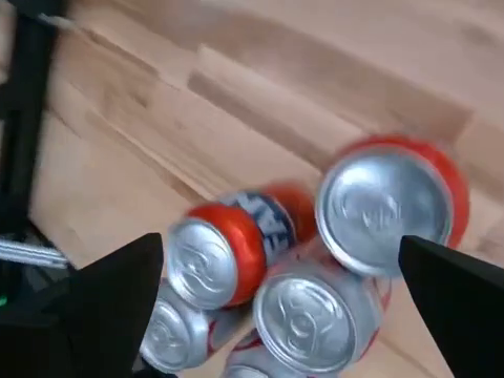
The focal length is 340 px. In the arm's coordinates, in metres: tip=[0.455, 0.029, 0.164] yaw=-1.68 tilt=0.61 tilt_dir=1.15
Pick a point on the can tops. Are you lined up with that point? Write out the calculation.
Can tops: pixel (393, 205)
Going straight down, the gripper lands at: (341, 215)
Offset right in the image ≈ 0.020 m
Offset up in the image ≈ 0.006 m
Image right, in the arm's axes = (cos(yaw), sin(yaw)) = (cos(-1.68), sin(-1.68)) = (-0.109, -0.994)
Image up, in the arm's axes = (-sin(yaw), cos(yaw)) = (0.994, -0.109)
Move = offset right × image right + offset up × image up = 0.020 × (-0.109, -0.994) + 0.006 × (0.994, -0.109) = (0.004, -0.021) m
New position = tip + move = (0.455, 0.029) + (0.004, -0.021) = (0.459, 0.008) m
Length of the move = √(0.004² + (-0.021)²) = 0.021 m
Lined up (within 0.02 m)? 0.021 ≥ 0.02, so no
